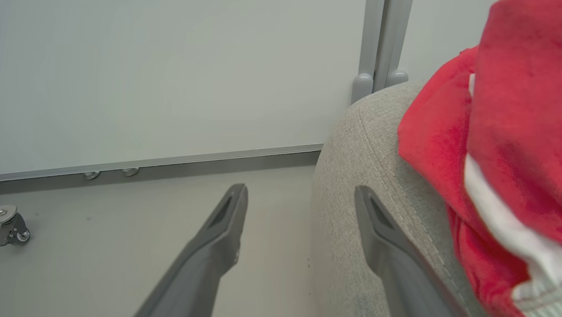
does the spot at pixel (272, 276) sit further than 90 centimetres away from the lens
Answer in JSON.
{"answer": false}
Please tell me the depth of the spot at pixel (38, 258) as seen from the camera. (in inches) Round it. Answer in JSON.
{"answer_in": 21}
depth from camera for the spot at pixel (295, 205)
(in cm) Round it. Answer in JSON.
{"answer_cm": 58}
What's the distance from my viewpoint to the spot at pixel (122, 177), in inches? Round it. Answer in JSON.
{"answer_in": 27}
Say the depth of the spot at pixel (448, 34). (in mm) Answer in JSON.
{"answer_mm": 478}
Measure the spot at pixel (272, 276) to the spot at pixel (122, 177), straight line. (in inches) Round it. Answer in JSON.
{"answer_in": 19}
